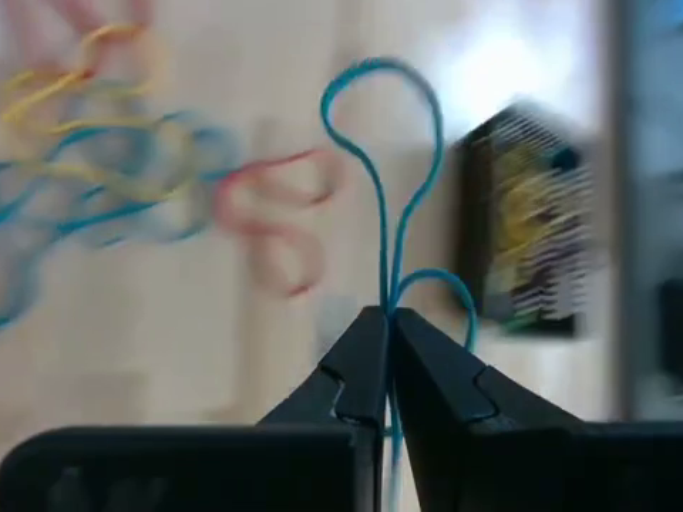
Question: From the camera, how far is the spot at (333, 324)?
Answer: About 10.9 inches

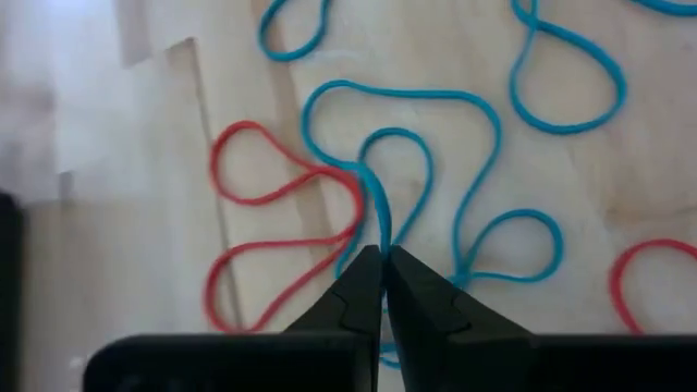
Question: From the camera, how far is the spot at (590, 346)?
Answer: About 1.4 inches

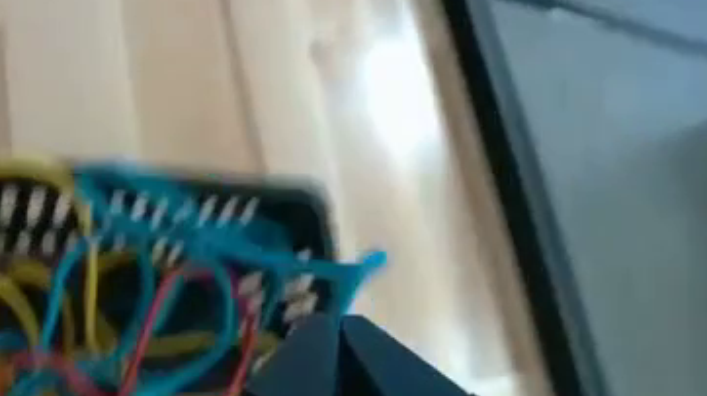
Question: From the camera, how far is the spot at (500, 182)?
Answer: About 13.3 inches

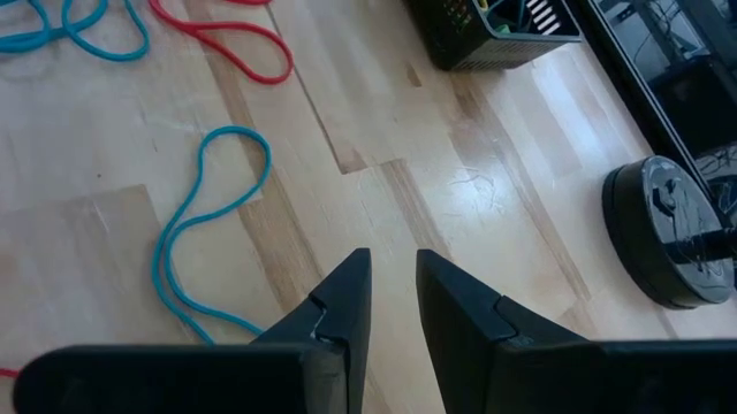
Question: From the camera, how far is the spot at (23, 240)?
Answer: About 5.0 inches

